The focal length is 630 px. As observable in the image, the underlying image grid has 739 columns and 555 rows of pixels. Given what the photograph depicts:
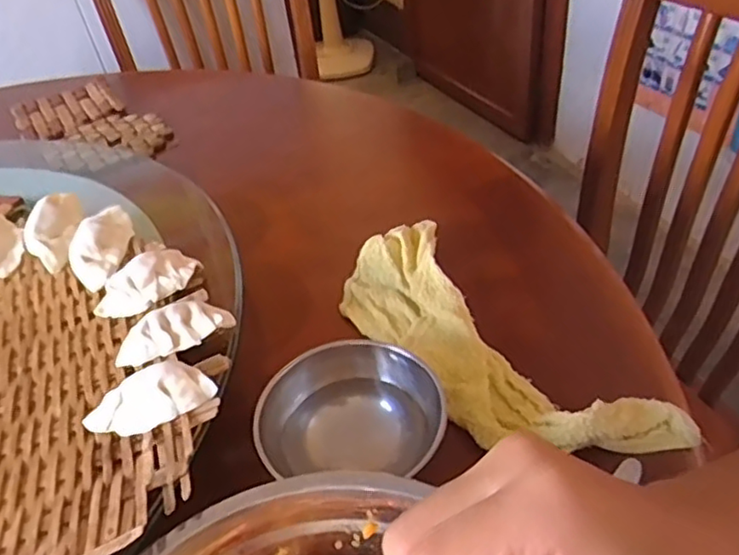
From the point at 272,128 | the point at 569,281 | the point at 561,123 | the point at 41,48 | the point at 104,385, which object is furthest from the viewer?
the point at 561,123

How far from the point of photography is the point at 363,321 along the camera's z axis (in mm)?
492

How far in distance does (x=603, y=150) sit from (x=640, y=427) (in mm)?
565

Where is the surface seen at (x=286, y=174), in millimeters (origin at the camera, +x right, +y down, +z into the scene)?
(-92, -114, 694)

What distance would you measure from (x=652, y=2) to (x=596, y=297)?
0.45 m

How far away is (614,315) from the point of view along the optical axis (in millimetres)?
476

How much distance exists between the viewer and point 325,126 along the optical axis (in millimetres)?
760

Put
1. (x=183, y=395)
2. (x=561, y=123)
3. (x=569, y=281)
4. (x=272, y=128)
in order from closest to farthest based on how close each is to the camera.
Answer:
(x=183, y=395) → (x=569, y=281) → (x=272, y=128) → (x=561, y=123)

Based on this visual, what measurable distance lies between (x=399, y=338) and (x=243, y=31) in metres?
1.03

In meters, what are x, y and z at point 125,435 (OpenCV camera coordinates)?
(-0.138, 0.089, 0.354)

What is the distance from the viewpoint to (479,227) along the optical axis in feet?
1.90

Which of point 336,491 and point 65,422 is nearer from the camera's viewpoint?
point 336,491

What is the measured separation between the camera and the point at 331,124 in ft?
2.50

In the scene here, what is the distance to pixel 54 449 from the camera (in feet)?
1.18

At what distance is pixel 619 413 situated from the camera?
15.35 inches

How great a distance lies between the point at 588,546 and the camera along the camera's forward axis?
0.532 ft

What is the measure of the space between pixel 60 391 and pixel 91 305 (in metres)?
0.09

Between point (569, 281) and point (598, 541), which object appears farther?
point (569, 281)

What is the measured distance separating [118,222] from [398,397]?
10.58 inches

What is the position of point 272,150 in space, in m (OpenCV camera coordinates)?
(-0.113, -0.149, 0.733)

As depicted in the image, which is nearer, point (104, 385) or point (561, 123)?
point (104, 385)

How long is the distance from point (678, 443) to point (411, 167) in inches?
14.54

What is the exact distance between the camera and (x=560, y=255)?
0.53 metres
